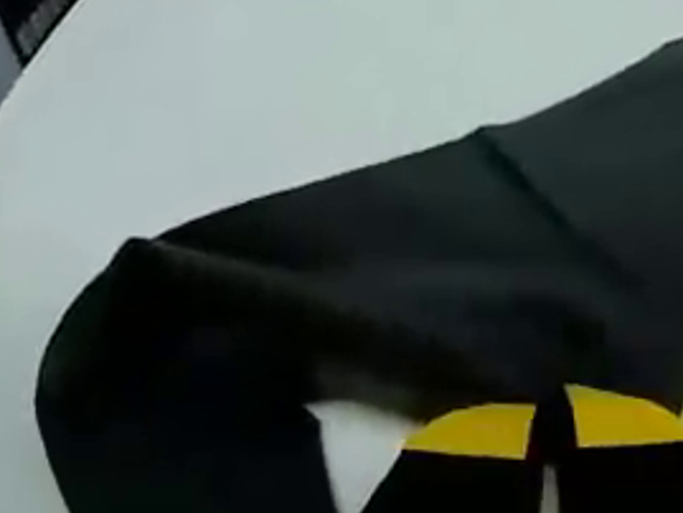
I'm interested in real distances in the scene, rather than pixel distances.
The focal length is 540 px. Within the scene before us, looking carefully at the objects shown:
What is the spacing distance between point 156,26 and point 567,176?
0.766 feet

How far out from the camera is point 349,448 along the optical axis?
12.7 centimetres

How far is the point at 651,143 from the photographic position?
0.156 metres

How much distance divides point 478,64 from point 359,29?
0.203 feet

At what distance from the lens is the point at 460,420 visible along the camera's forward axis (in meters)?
0.102

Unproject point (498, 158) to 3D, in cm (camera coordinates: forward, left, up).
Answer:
(16.7, -5.1, 3.2)

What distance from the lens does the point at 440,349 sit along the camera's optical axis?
0.123 metres

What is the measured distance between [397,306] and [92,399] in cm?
9.1

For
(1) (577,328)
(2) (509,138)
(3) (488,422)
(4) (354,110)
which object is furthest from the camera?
(4) (354,110)

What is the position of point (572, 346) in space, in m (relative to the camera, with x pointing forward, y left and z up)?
(0.120, -0.054, -0.023)

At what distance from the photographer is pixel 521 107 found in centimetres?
18.2

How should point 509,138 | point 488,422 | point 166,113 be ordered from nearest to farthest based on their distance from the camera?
1. point 488,422
2. point 509,138
3. point 166,113

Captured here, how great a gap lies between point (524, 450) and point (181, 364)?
9.1 cm

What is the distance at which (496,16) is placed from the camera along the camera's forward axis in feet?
0.716

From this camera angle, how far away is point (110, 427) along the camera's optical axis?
5.31 inches

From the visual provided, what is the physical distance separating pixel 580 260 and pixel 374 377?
0.209 feet

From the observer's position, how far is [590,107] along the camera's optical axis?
0.566 feet

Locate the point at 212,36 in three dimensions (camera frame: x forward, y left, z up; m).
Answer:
(0.251, 0.071, 0.103)

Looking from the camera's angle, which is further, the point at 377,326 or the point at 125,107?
the point at 125,107

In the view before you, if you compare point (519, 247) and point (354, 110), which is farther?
point (354, 110)

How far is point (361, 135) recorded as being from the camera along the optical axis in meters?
0.189

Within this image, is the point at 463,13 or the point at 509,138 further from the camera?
the point at 463,13

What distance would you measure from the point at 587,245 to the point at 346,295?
2.70 inches
